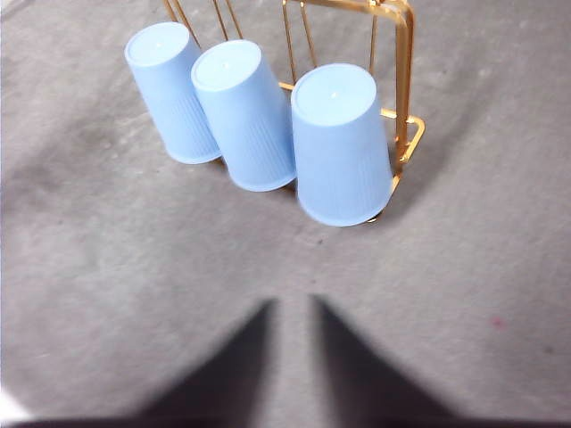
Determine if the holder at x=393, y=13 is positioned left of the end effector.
No.
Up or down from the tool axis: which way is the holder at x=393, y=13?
Up.
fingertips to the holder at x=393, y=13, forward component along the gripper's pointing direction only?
7.1 inches.
